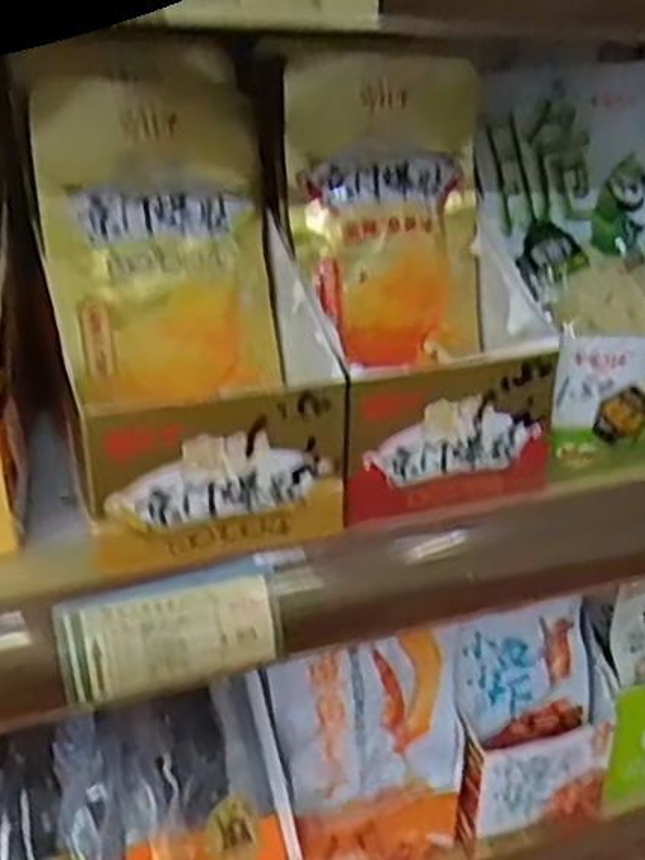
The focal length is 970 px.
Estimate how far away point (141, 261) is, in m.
0.330
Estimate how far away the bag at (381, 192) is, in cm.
36.7
